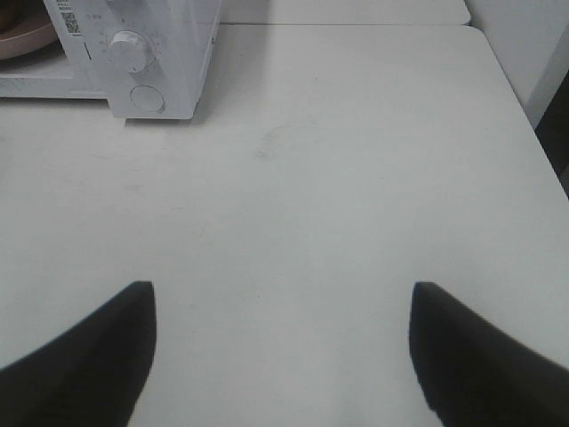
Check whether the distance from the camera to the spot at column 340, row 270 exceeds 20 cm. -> yep
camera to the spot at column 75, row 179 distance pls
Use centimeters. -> From where the picture was taken, the spot at column 75, row 179 is about 47.7 cm away.
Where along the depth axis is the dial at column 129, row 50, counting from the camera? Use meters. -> The estimated depth of the dial at column 129, row 50 from the camera is 0.431 m.
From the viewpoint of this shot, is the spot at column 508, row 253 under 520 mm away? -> yep
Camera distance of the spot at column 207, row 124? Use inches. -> Relative to the camera, the spot at column 207, row 124 sits at a depth of 21.0 in.
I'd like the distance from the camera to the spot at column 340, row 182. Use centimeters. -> The spot at column 340, row 182 appears at a camera distance of 47.0 cm.
